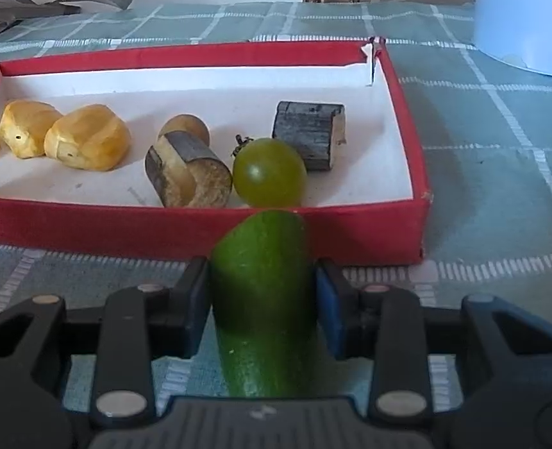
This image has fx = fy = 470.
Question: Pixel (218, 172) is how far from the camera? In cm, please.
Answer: Somewhere near 21.9 cm.

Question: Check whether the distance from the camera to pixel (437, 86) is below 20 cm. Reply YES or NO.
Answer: NO.

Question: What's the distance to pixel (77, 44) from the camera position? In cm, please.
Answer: The camera is 47.1 cm from pixel (77, 44).

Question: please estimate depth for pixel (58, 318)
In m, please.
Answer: The camera is 0.083 m from pixel (58, 318).

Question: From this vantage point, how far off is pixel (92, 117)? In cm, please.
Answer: 26.5 cm or so.

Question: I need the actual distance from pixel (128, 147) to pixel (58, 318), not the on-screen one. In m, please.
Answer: I get 0.207 m.

